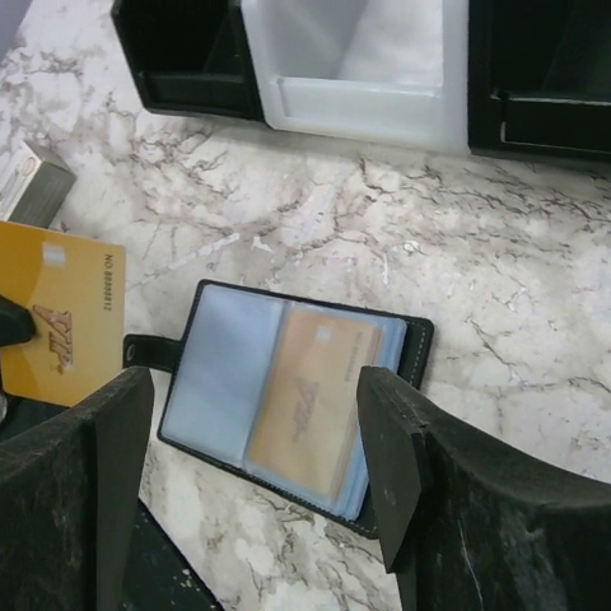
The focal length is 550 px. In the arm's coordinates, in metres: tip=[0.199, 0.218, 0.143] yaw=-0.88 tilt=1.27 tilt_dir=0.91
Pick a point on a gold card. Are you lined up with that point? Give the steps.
Gold card: at (54, 270)
Going straight down, the gripper lands at: (430, 423)
Error right in the image ≈ -0.091 m
Error up in the image ≈ 0.051 m
Image right, in the arm's axes = (cos(yaw), sin(yaw)) = (cos(-0.88), sin(-0.88)) = (0.637, -0.771)
Image up, in the arm's axes = (-sin(yaw), cos(yaw)) = (0.771, 0.637)
Move = error right * image right + error up * image up = -0.091 * (0.637, -0.771) + 0.051 * (0.771, 0.637) = (-0.019, 0.103) m
New position = tip + move = (0.199, 0.218) + (-0.019, 0.103) = (0.180, 0.321) m
Distance to move = sqrt((-0.019)^2 + 0.103^2) = 0.105 m
Lined up (within 0.02 m)? 0.105 >= 0.02, so no
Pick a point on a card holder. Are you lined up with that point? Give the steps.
Card holder: at (238, 325)
Going straight down, the gripper lands at: (430, 423)
Error right in the image ≈ -0.103 m
Error up in the image ≈ 0.063 m
Image right, in the arm's axes = (cos(yaw), sin(yaw)) = (cos(-0.88), sin(-0.88)) = (0.637, -0.771)
Image up, in the arm's axes = (-sin(yaw), cos(yaw)) = (0.771, 0.637)
Move = error right * image right + error up * image up = -0.103 * (0.637, -0.771) + 0.063 * (0.771, 0.637) = (-0.017, 0.120) m
New position = tip + move = (0.199, 0.218) + (-0.017, 0.120) = (0.182, 0.338) m
Distance to move = sqrt((-0.017)^2 + 0.120^2) = 0.121 m
Lined up (within 0.02 m)? 0.121 >= 0.02, so no
